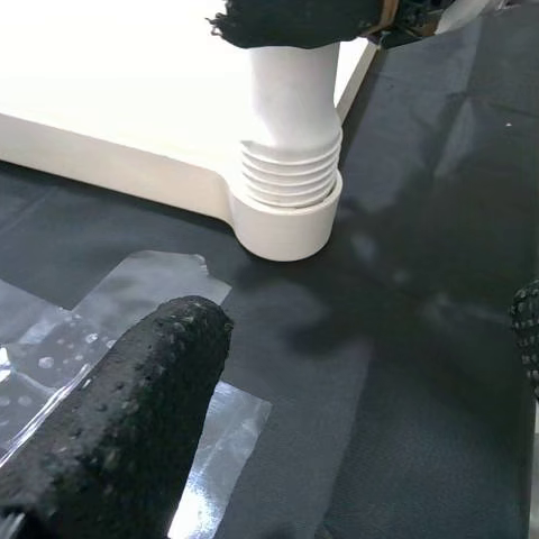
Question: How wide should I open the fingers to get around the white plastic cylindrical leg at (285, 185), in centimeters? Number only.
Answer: 4.3

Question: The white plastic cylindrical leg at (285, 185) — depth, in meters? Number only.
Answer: 0.200

